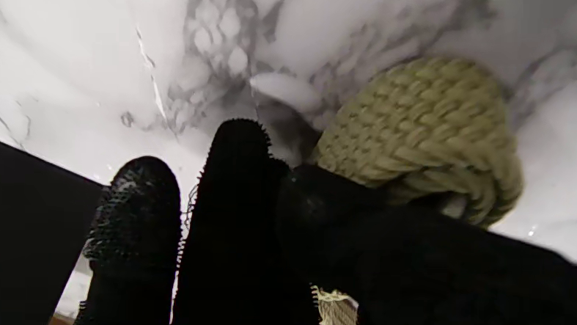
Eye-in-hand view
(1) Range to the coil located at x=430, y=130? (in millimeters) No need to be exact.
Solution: Roughly 93 mm
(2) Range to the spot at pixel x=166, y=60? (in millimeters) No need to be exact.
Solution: Roughly 116 mm
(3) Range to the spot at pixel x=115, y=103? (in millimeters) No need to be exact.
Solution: Roughly 134 mm
